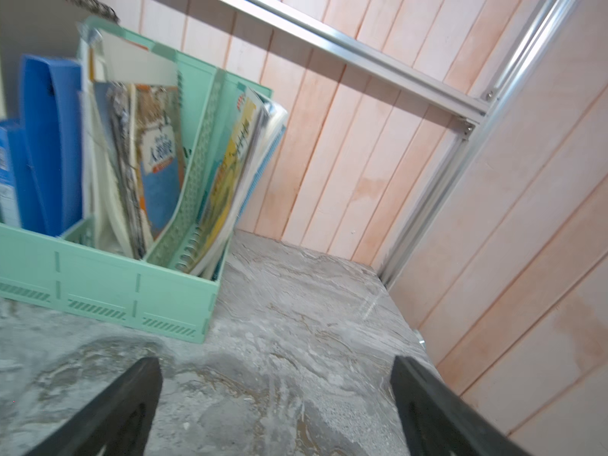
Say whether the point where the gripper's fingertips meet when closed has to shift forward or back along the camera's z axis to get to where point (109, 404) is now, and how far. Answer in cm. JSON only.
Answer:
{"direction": "back", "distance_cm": 3.0}

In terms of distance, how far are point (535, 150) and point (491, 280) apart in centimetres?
20.7

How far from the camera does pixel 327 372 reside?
349 millimetres

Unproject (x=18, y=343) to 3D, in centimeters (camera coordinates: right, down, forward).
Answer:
(-28.1, 10.7, 22.3)

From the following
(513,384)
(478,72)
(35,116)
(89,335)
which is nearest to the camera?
(35,116)

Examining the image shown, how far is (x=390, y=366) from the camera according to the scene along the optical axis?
0.409m

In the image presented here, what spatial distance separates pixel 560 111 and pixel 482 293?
288 millimetres

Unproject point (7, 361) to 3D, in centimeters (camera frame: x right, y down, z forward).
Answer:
(-27.3, 11.6, 20.8)

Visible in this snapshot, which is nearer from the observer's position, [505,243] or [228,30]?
[228,30]

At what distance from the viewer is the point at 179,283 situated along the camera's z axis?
0.261 meters

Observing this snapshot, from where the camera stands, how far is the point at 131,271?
24.9cm

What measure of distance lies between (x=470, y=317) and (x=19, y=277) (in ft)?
2.137

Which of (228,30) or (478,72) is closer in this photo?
(228,30)

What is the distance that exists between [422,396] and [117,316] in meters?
0.313

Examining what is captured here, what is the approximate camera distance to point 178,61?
0.385 m

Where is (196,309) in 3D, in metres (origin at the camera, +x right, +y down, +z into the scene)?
(-0.123, 0.086, 0.278)

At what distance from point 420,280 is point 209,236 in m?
0.490

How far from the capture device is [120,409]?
0.067 meters

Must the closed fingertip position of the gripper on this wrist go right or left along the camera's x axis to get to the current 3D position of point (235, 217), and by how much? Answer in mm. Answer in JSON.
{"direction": "left", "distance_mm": 69}

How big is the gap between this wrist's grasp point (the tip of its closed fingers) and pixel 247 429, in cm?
21.5

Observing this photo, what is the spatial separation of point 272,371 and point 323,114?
43.6 cm

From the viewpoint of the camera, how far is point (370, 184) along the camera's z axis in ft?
1.953

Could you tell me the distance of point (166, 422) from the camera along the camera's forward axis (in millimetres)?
226

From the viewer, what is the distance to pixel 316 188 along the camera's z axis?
0.579 m

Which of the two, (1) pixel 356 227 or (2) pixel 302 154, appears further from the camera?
(1) pixel 356 227

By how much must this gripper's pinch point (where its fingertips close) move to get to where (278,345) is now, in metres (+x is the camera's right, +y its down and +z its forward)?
(-0.028, 0.102, 0.255)

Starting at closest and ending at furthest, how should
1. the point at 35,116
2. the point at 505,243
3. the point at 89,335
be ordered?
the point at 35,116, the point at 89,335, the point at 505,243
